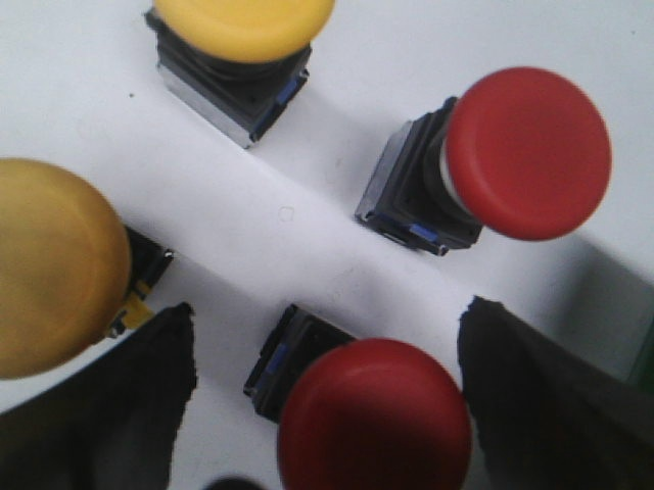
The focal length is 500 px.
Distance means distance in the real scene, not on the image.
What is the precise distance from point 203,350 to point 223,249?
0.108 feet

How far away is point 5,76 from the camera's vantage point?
0.156m

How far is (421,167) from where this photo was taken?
0.454 ft

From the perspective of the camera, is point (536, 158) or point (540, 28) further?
point (540, 28)

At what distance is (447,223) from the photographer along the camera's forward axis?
0.139 m

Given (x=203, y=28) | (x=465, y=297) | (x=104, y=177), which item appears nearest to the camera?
(x=203, y=28)

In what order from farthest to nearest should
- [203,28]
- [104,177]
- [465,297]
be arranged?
1. [465,297]
2. [104,177]
3. [203,28]

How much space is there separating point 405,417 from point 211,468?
0.091 metres

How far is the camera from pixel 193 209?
0.165 meters

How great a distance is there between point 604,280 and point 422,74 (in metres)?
0.105

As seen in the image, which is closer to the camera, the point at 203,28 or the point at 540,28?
the point at 203,28

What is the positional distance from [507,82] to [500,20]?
103 millimetres

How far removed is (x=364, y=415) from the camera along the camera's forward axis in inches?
3.73

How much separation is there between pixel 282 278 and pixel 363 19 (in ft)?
0.321

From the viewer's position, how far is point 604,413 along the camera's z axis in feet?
0.228

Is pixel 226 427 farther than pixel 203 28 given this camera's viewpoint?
Yes

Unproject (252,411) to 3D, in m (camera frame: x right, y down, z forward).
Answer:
(-0.024, 0.062, 0.164)

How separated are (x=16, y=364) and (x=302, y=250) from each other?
0.098 m

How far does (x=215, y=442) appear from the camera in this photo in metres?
0.160

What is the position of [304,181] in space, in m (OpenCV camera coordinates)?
(-0.008, -0.014, 0.174)

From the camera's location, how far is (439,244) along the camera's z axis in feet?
0.512

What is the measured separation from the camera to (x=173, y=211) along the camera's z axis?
0.163 meters

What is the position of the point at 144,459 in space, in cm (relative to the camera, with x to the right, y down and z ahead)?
(-3.3, 4.2, 9.0)
